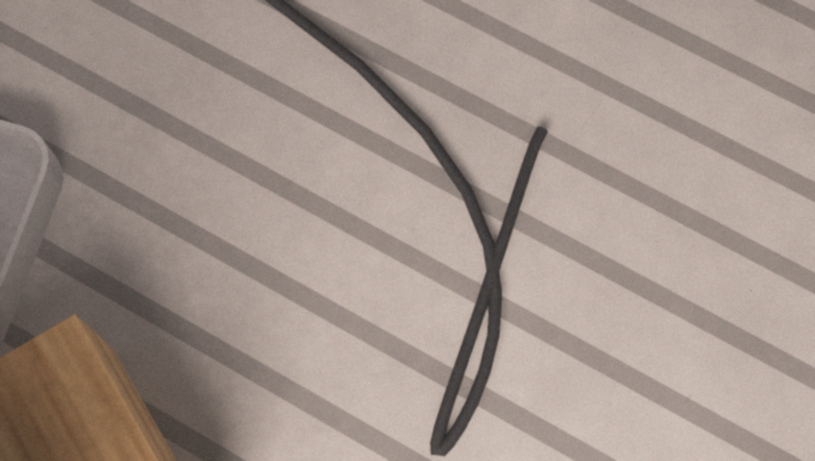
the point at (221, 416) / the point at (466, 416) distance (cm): 9.8
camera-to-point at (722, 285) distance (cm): 52.4
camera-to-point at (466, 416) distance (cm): 50.3
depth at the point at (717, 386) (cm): 51.2
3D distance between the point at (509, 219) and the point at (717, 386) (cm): 10.7
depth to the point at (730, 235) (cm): 53.1
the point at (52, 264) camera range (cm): 52.7
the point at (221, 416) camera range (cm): 50.9
